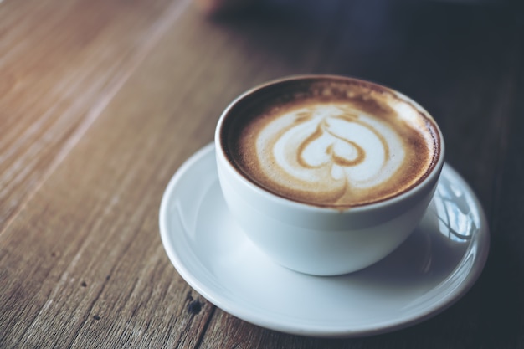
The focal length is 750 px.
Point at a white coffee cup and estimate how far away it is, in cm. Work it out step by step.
Pixel: (317, 223)
Edge pixels: (218, 169), (409, 233)
Apparent size = √((409 - 218)² + (233 - 169)²) = 201 px
True size ≈ 9.2 cm
Depth = focal length · true size / apparent size = 750 · 9.2 / 201 = 34.3 cm
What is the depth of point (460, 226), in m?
0.385
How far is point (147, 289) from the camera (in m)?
0.367
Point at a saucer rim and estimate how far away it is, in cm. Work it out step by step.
Pixel: (320, 329)
Edge pixels: (166, 254), (470, 286)
Apparent size = √((470 - 166)² + (286 - 254)²) = 306 px
True size ≈ 13.8 cm
Depth = focal length · true size / apparent size = 750 · 13.8 / 306 = 33.8 cm
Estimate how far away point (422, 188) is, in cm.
33.8
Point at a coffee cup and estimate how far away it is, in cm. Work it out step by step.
Pixel: (327, 169)
Edge pixels: (217, 162), (438, 177)
Apparent size = √((438 - 217)² + (177 - 162)²) = 222 px
True size ≈ 10.6 cm
Depth = focal length · true size / apparent size = 750 · 10.6 / 222 = 35.8 cm
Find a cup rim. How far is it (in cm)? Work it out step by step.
Pixel: (313, 206)
Edge pixels: (214, 136), (442, 166)
Apparent size = √((442 - 214)² + (166 - 136)²) = 230 px
True size ≈ 10.3 cm
Depth = focal length · true size / apparent size = 750 · 10.3 / 230 = 33.6 cm
